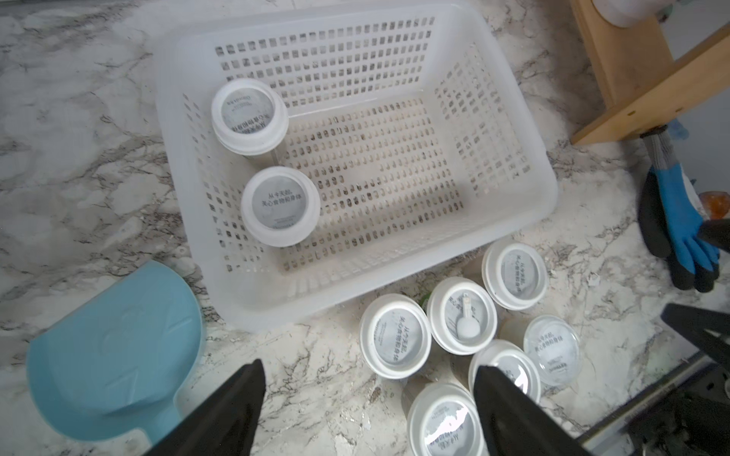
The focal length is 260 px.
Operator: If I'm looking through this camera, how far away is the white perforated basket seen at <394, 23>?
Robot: Approx. 0.291 m.
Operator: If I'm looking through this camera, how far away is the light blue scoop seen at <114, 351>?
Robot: Approx. 0.255 m.
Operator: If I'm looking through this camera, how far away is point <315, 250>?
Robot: Approx. 0.310 m.
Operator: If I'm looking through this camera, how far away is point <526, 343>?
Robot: Approx. 0.282 m.
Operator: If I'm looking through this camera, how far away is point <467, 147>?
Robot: Approx. 0.334 m.
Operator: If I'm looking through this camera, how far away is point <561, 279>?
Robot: Approx. 0.371 m.
